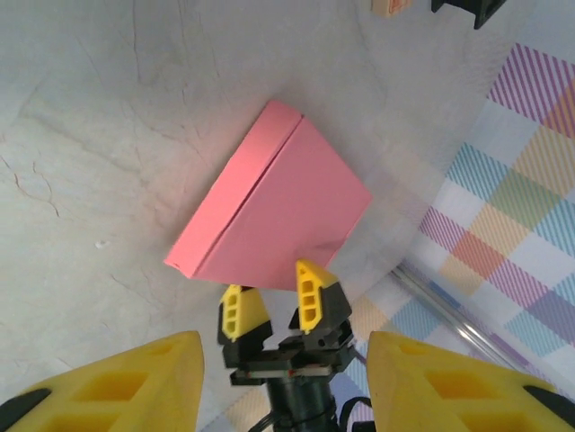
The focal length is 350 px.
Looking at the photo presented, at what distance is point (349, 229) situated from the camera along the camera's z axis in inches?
15.20

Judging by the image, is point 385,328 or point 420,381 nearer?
point 420,381

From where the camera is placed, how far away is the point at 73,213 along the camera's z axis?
0.629 ft

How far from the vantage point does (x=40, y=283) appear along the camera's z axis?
0.206m

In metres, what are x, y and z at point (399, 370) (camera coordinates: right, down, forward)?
(0.023, 0.030, 0.070)

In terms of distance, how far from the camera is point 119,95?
0.550 ft

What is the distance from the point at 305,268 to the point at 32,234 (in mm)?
196

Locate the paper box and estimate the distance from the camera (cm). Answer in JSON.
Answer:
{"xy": [278, 199], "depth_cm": 25.4}

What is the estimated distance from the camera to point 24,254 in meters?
0.188

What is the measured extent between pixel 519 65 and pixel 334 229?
388 millimetres

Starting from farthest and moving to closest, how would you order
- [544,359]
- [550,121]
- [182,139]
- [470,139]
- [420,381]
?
[544,359], [470,139], [550,121], [182,139], [420,381]

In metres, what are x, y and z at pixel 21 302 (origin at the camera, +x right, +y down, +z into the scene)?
(-0.154, 0.050, 0.206)

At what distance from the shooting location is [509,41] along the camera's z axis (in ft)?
1.466

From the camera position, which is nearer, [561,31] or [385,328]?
[561,31]

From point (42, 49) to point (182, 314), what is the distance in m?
0.259

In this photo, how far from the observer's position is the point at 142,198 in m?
0.217

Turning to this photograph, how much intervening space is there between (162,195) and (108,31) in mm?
102

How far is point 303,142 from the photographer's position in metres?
0.238
